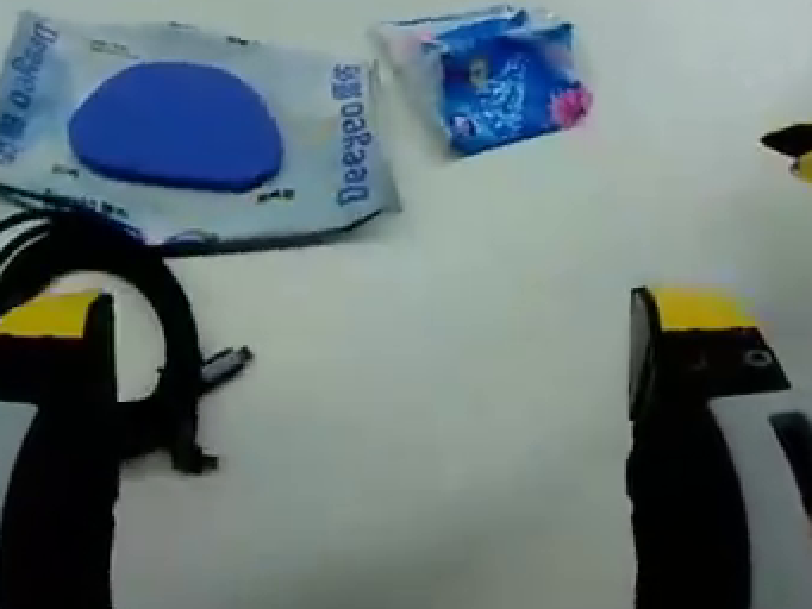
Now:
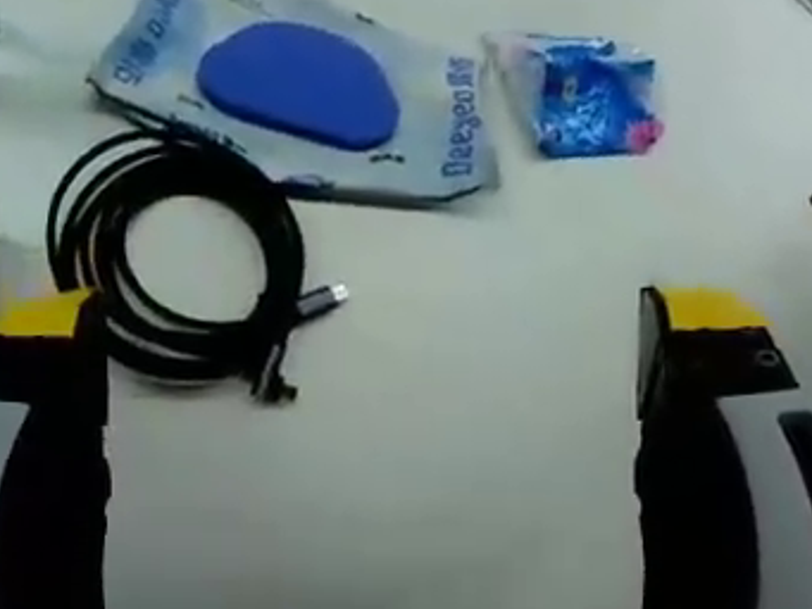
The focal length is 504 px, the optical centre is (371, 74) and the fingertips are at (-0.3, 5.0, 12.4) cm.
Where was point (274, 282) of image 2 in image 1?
[173, 353]
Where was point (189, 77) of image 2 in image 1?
[62, 144]
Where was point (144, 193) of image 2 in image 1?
[37, 276]
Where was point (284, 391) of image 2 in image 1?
[205, 461]
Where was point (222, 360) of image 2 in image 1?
[139, 437]
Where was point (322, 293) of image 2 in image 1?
[225, 356]
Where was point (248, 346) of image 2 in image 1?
[160, 421]
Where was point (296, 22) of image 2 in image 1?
[164, 61]
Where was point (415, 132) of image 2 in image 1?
[303, 160]
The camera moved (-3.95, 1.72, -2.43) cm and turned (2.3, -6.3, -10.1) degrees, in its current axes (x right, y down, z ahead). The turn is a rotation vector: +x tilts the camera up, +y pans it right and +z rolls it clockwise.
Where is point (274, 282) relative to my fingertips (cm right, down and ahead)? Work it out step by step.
Same point in image 1: (173, 353)
Lens distortion: too large to triangulate
Depth ≈ 19.3 cm
Right of the camera ≈ -4.0 cm
Down from the camera ≈ 8.6 cm
Offset = (right, down, depth) - fingertips = (-4.0, 8.6, 19.3) - (-0.3, 5.0, 12.4) = (-3.7, 3.6, 6.9) cm
Would closing now pinch that exact spot? no
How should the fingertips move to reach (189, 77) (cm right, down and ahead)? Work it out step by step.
Same point in image 1: (62, 144)
Lens distortion: too large to triangulate
Depth ≈ 25.5 cm
Right of the camera ≈ -9.7 cm
Down from the camera ≈ 0.1 cm
Offset = (right, down, depth) - fingertips = (-9.7, 0.1, 25.5) - (-0.3, 5.0, 12.4) = (-9.4, -4.9, 13.1) cm
Would closing now pinch that exact spot? no
